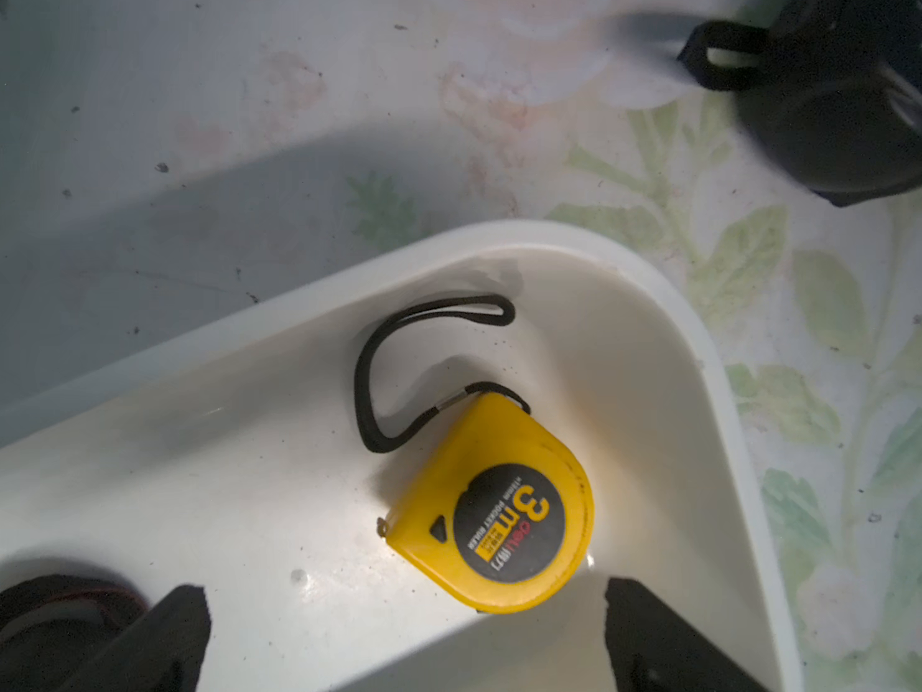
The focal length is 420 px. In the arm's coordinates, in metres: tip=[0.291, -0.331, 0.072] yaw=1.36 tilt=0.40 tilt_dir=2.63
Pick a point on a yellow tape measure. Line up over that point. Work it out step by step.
Yellow tape measure: pixel (490, 520)
Where the gripper would land: (389, 513)
Offset right in the image ≈ 0.030 m
Offset up in the image ≈ -0.001 m
Image right, in the arm's axes = (cos(yaw), sin(yaw)) = (cos(1.36), sin(1.36)) = (0.209, 0.978)
Image up, in the arm's axes = (-sin(yaw), cos(yaw)) = (-0.978, 0.209)
Move = offset right · image right + offset up · image up = 0.030 · (0.209, 0.978) + (-0.001) · (-0.978, 0.209) = (0.007, 0.029) m
Target = tip + move = (0.291, -0.331) + (0.007, 0.029) = (0.298, -0.302) m
Length of the move = √(0.007² + 0.029²) = 0.030 m
Lined up before moving (within 0.02 m)? 0.030 ≥ 0.02, so no
